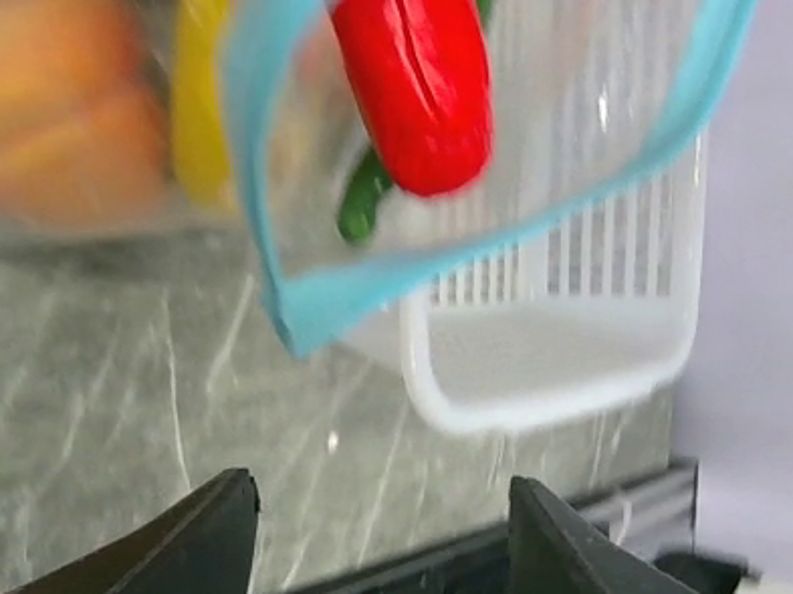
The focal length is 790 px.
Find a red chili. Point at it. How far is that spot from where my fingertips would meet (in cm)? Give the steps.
Where the fingertips would meet: at (381, 491), depth ~ 14.9 cm
Red chili: at (408, 27), depth ~ 15.9 cm
Forward = object depth - fingertip depth = 15.9 - 14.9 = 1.0 cm
Right of the fingertips ~ 0.5 cm
Down from the fingertips ~ -9.2 cm
Straight-line distance = sqrt(forward**2 + right**2 + down**2) = sqrt(1.0**2 + 0.5**2 + (-9.2)**2) = 9.3 cm
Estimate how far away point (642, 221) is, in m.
0.483
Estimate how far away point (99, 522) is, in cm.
31.9
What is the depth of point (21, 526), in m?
0.296
